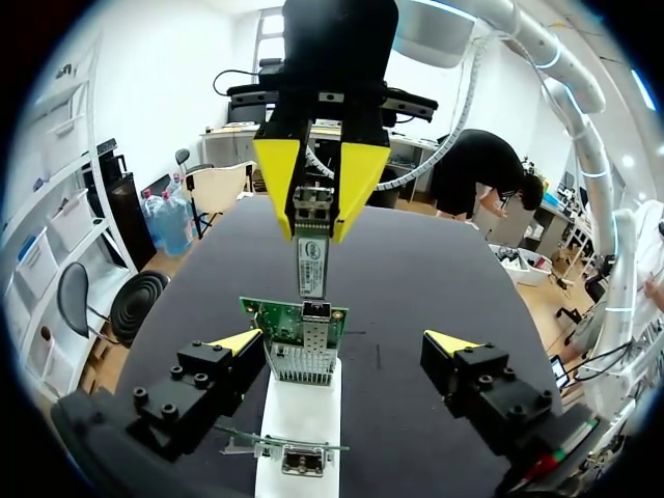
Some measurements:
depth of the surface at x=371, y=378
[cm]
22.5

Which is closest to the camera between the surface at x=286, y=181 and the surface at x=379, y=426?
surface at x=286, y=181

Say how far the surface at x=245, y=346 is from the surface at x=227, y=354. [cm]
1.7

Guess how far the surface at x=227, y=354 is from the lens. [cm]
7.3

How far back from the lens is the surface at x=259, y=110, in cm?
221.2

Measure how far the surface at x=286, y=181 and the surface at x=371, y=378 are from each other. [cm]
23.3

